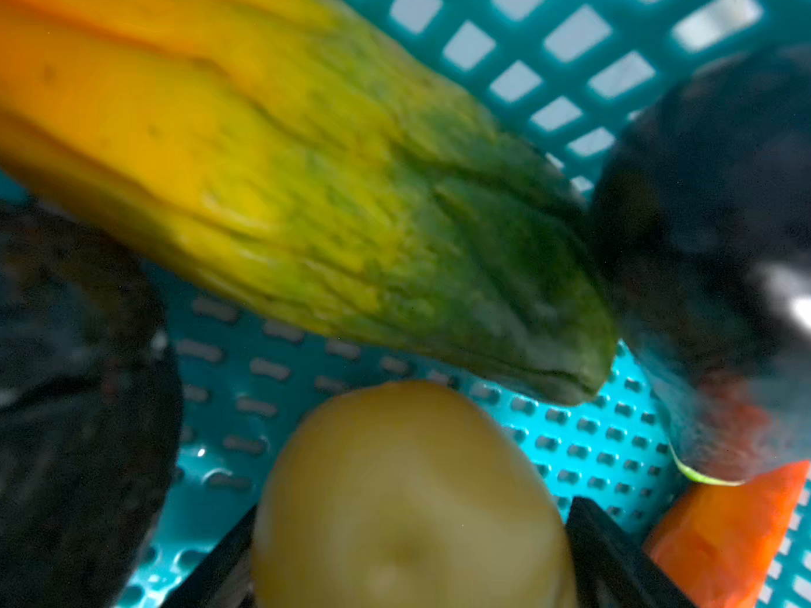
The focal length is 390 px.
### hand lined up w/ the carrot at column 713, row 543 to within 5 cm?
Nope

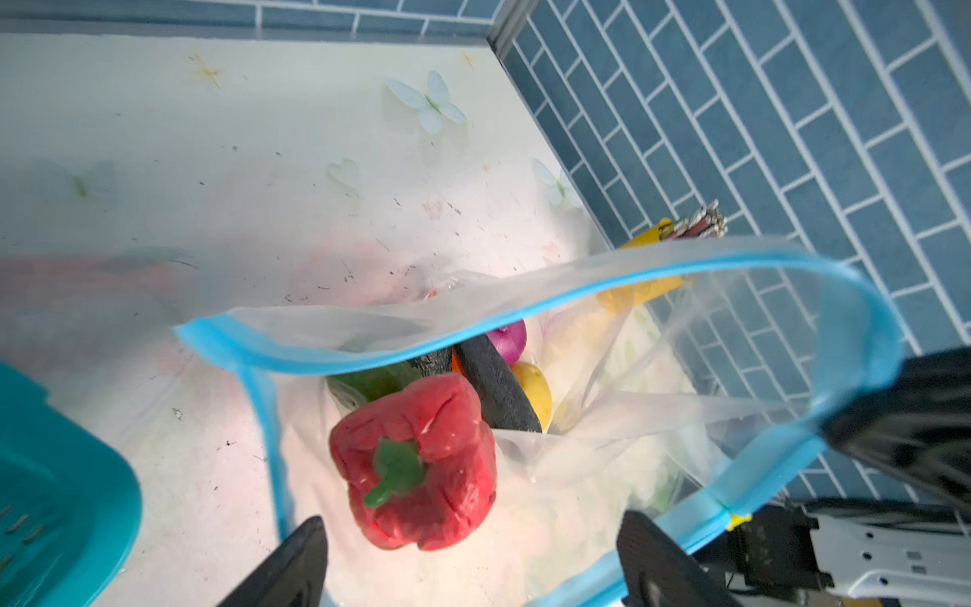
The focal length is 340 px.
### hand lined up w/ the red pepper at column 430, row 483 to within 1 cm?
Nope

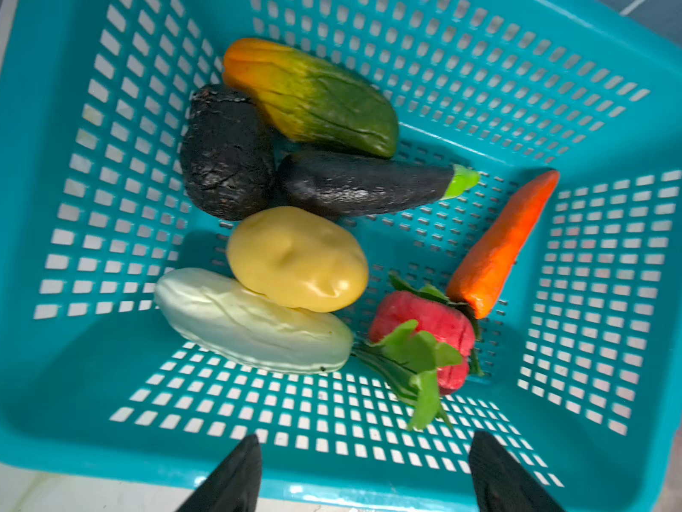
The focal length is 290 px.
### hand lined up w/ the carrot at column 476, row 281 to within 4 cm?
Nope

